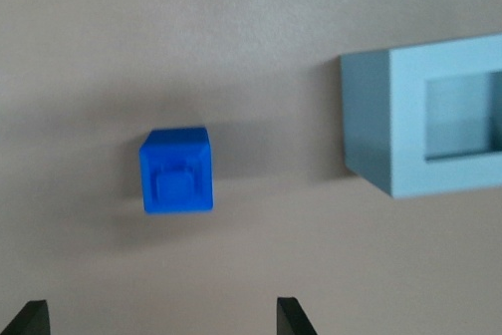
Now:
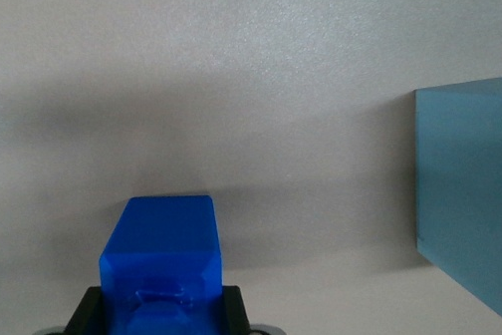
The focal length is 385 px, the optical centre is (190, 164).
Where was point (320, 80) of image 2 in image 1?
[277, 48]
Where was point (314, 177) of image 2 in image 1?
[274, 114]
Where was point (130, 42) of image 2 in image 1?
[152, 24]
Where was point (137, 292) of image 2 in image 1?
[161, 166]
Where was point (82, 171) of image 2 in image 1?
[119, 111]
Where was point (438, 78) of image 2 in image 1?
[355, 47]
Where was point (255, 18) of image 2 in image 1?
[234, 8]
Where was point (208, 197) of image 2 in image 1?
[204, 128]
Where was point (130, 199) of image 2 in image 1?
[152, 130]
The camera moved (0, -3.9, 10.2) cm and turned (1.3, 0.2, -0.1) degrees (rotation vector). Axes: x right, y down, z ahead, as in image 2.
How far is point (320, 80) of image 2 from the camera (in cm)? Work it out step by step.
Same point in image 1: (277, 48)
Lens distortion: small
With the camera's turn undone = (277, 48) rotated by (-1.3, -0.2, 0.1) degrees = (275, 58)
Parallax in x = 275 - 320 = -45 px
Pixels from centre = 275 - 190 = 85 px
Depth = (focal length * move right - pixels from centre * move ahead) / parallax = (385 * 0 - 85 * 10.2) / (-45) = (0 - 867) / (-45) = -867 / (-45) = 19.3 cm
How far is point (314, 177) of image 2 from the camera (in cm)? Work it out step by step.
Same point in image 1: (274, 114)
Lens distortion: small
With the camera's turn undone = (274, 114) rotated by (-1.3, -0.2, 0.1) degrees = (272, 123)
Parallax in y = 123 - 177 = -54 px
Pixels from centre = 123 - 164 = -41 px
Depth = (focal length * move down - pixels from centre * move ahead) / parallax = (385 * (-3.9) - (-41) * 10.2) / (-54) = (-1501.5 - (-418.2)) / (-54) = -1083.3 / (-54) = 20.1 cm
